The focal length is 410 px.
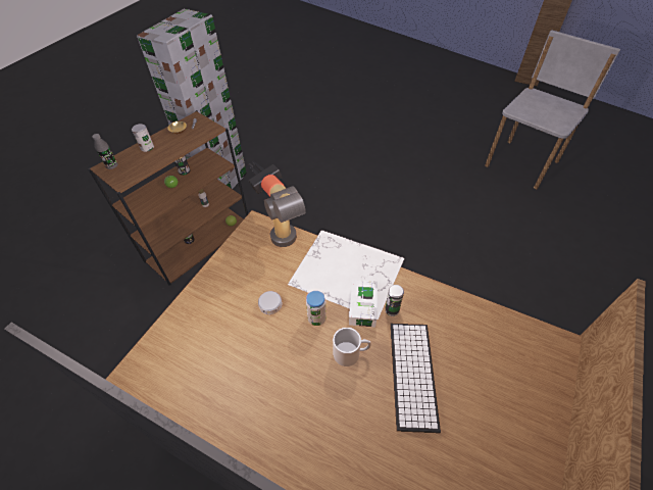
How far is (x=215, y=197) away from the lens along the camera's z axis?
8.302 ft

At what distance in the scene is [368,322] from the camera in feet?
4.662

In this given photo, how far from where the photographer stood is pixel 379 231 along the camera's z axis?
2673 millimetres

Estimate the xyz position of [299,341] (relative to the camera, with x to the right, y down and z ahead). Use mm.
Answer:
(-94, 336, 1416)

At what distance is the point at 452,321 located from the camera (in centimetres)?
145.6

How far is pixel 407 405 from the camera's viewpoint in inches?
49.40

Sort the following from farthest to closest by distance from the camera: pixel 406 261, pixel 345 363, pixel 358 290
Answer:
pixel 406 261 > pixel 358 290 > pixel 345 363

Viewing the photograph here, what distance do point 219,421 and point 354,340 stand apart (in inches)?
19.36

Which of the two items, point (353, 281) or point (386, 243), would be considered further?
point (386, 243)

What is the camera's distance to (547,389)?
1297 mm

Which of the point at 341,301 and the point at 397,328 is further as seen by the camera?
the point at 341,301

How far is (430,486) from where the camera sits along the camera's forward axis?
113.2cm

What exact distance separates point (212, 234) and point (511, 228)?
1.965 m

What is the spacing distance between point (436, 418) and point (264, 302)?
0.685 meters

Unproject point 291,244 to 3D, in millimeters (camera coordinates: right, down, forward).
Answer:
(-146, -2, 1685)

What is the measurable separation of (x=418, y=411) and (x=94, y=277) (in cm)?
212.0

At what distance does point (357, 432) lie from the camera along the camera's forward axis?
1224mm
